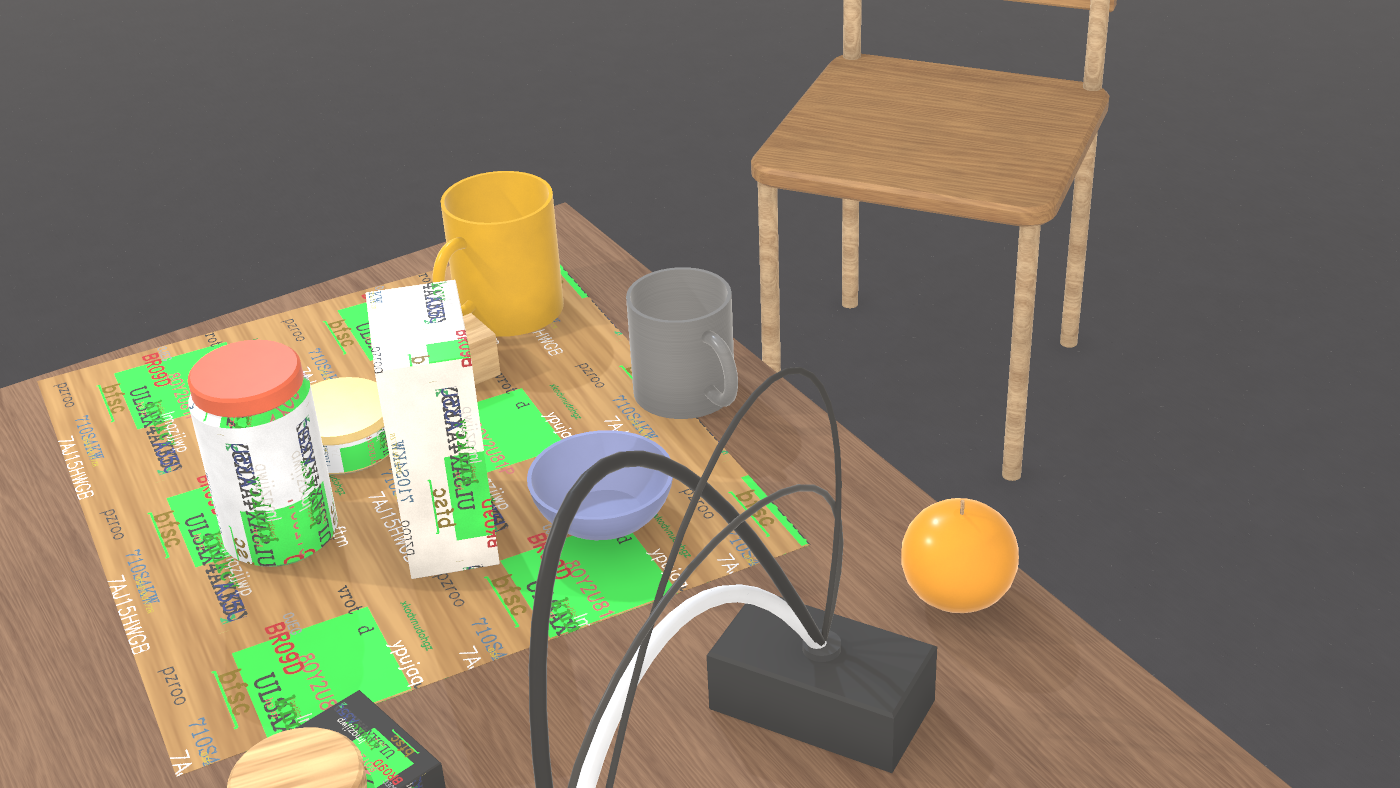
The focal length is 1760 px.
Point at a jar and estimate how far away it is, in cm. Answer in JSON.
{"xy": [262, 452], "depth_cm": 115.6}
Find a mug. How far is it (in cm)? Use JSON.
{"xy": [502, 254], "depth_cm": 140.3}
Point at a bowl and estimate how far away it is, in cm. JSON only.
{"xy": [608, 499], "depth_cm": 125.7}
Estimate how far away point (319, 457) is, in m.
1.20
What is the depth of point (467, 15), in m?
4.17
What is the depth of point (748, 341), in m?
2.96
